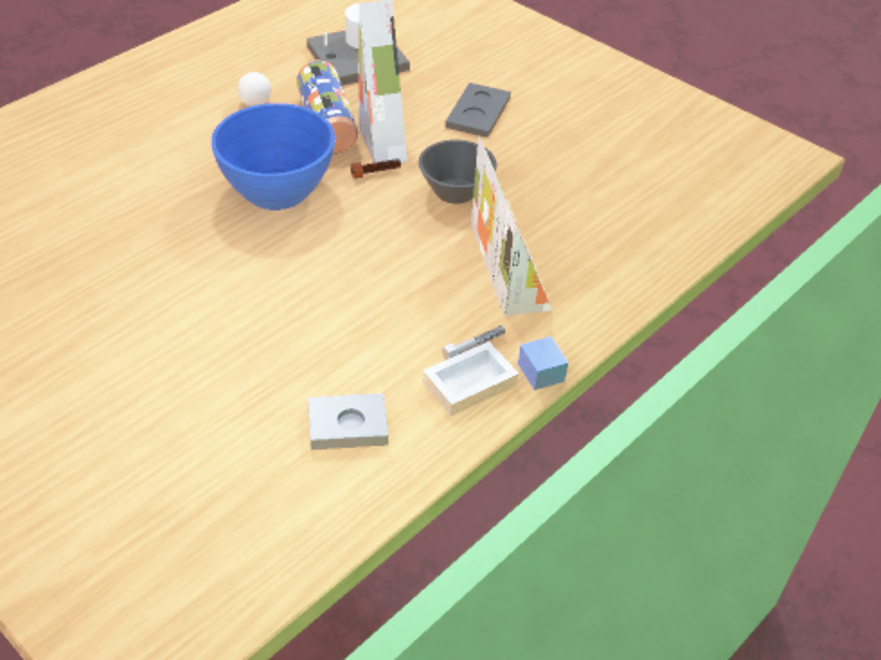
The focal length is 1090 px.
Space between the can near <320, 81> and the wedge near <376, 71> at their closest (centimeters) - 1.0 centimeters
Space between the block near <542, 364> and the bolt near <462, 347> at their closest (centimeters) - 3.5 centimeters
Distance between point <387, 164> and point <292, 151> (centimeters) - 11.4 centimeters
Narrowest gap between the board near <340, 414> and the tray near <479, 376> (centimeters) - 4.6 centimeters
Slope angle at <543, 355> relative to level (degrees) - 0°
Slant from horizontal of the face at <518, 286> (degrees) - 90°
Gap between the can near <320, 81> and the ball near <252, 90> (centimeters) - 3.3 centimeters
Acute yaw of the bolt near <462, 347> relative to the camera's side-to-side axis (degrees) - 33°
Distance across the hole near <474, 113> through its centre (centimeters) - 2.9 centimeters
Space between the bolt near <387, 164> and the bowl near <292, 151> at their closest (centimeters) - 3.6 centimeters
